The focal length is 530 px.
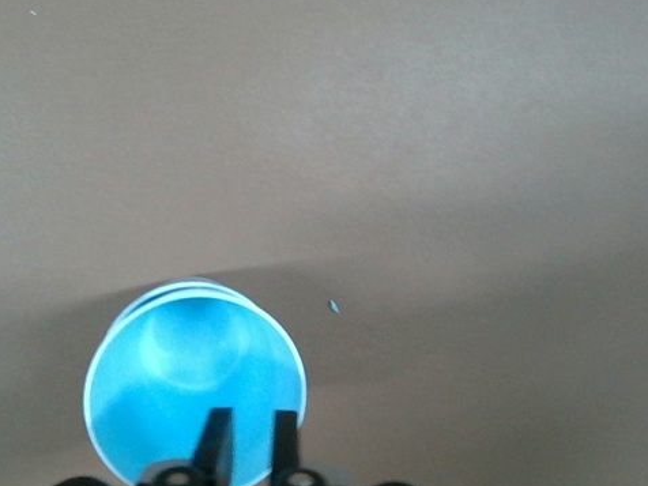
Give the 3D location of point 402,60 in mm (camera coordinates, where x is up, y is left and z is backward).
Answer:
(104, -44, -309)

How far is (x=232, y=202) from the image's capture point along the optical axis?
0.959 feet

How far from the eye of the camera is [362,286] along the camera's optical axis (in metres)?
0.316

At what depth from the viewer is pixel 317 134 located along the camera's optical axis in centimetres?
30.1

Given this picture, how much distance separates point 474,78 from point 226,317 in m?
0.201

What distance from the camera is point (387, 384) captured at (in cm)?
32.6

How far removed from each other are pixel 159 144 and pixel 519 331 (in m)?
0.249

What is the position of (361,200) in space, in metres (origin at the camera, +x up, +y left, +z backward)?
(0.024, -0.021, -0.311)

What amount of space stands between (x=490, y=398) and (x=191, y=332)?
200 millimetres

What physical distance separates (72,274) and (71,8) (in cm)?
13.7

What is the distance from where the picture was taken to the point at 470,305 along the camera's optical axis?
0.335m

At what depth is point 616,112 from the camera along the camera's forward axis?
1.138ft

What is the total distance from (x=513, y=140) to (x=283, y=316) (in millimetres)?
176

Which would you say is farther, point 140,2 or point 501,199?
point 501,199

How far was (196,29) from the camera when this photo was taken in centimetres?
27.9

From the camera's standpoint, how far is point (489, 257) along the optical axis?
0.335 meters

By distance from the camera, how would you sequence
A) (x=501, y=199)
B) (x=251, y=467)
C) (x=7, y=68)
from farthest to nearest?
(x=501, y=199)
(x=7, y=68)
(x=251, y=467)

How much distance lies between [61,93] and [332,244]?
0.167 metres

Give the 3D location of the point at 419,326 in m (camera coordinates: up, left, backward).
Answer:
(-0.051, -0.058, -0.328)

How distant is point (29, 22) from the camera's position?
0.259 metres

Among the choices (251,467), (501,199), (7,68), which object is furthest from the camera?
(501,199)

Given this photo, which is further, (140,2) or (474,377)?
(474,377)
